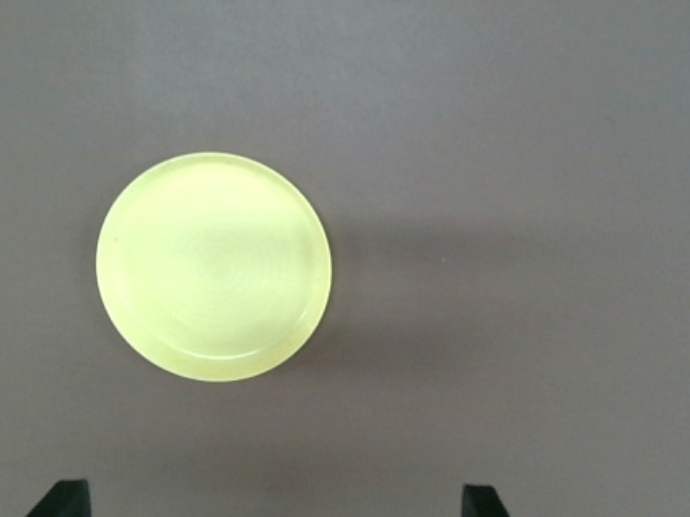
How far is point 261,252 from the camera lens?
509mm

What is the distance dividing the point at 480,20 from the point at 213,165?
0.763 feet

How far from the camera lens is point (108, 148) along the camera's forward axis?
0.489m

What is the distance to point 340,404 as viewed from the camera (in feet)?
1.766

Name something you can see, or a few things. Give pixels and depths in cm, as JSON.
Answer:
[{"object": "yellow plate", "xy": [213, 267], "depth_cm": 51.0}]

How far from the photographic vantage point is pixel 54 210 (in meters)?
0.496

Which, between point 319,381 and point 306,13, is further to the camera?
point 319,381

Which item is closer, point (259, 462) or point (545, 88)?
point (545, 88)

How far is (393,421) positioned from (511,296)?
14.7cm

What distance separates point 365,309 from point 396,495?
171 millimetres

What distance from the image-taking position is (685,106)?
50.4cm

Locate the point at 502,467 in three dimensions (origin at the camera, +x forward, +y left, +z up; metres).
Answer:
(0.552, -0.137, -0.183)

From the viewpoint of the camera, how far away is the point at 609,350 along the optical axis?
1.765 feet

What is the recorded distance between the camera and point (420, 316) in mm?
528

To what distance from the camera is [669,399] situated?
1.793ft

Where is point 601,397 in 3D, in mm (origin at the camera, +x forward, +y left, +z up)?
(545, -220, -120)

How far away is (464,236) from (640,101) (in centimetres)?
17.2
